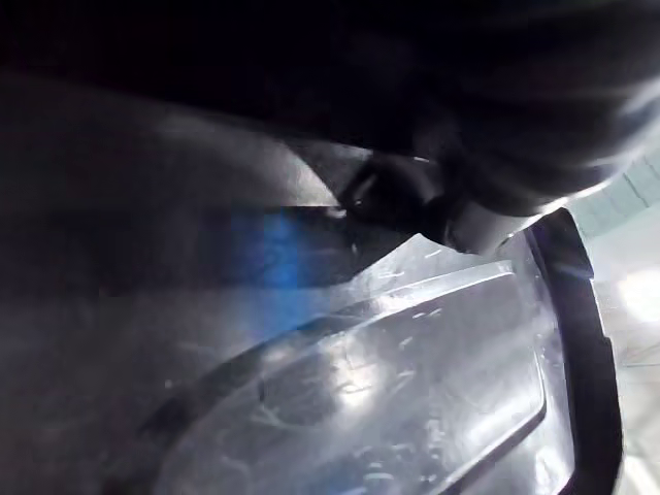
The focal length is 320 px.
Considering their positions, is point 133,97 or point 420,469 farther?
point 420,469

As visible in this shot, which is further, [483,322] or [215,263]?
[483,322]

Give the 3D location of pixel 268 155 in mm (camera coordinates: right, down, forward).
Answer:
(-19, -31, 89)

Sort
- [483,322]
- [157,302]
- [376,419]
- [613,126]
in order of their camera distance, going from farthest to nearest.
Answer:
[483,322] → [376,419] → [157,302] → [613,126]

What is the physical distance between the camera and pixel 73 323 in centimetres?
6.2

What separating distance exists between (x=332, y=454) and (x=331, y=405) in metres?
0.021

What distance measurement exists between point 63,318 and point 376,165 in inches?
3.57

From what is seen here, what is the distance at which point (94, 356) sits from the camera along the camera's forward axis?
6.3 cm

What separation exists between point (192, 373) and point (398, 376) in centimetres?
6.4

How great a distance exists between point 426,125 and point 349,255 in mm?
47

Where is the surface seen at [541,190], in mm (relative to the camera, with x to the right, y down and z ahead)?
(43, -16, 68)

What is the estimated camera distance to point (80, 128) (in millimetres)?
64

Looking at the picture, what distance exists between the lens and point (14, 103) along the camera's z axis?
0.199ft

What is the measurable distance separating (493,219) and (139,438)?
94 millimetres

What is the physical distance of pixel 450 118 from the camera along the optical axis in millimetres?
72

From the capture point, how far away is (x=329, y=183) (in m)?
0.098

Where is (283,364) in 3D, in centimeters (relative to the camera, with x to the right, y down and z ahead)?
(-1.4, 2.5, 8.3)

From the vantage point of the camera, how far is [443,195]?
96 millimetres

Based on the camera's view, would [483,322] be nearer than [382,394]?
No

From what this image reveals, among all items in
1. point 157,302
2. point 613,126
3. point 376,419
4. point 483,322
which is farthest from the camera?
point 483,322

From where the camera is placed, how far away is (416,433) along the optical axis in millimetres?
110

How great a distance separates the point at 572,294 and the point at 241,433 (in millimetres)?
195

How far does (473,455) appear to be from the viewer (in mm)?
125
